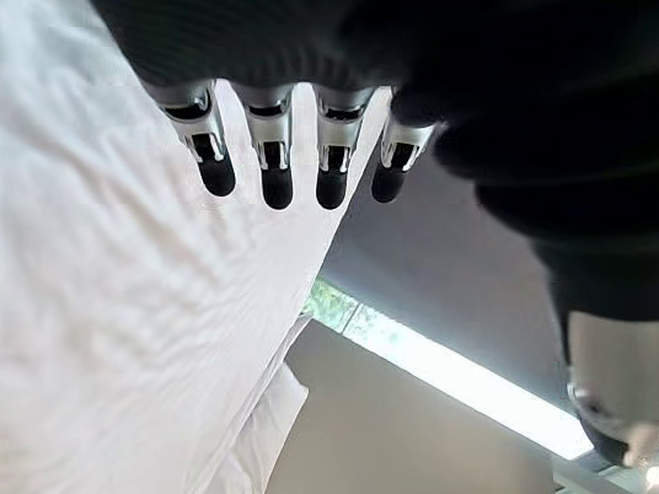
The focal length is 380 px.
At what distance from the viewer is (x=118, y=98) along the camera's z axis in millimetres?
268

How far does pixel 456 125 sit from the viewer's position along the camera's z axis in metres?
0.072

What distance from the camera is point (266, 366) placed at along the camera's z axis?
0.992 m

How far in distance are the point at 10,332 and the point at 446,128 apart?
0.966ft

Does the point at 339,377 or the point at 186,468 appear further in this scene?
the point at 339,377

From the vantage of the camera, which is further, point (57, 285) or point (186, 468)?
point (186, 468)

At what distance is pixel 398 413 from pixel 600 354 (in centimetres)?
131.6

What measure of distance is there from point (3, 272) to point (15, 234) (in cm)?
2.4

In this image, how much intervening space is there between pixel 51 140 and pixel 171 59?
0.683 feet

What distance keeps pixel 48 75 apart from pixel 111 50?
0.046 metres

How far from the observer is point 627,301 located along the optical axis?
73 mm

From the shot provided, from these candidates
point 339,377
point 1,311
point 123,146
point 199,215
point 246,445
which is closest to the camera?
point 1,311

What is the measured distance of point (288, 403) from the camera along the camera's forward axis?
3.701ft

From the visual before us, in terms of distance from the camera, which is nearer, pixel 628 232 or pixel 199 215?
pixel 628 232

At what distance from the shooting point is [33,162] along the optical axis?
0.228 m

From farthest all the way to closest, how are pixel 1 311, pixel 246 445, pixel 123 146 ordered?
pixel 246 445 → pixel 123 146 → pixel 1 311

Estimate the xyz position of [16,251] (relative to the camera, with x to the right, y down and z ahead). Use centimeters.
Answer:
(-18.7, 0.3, 23.3)

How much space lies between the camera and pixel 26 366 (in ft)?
0.873

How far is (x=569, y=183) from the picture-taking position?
6.6cm

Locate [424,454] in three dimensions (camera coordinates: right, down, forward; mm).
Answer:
(315, 685, 1211)

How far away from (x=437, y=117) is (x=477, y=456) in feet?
4.936

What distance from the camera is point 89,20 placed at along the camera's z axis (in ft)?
0.775

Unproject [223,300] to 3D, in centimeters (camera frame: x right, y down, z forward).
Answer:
(-14.9, 7.6, 53.7)
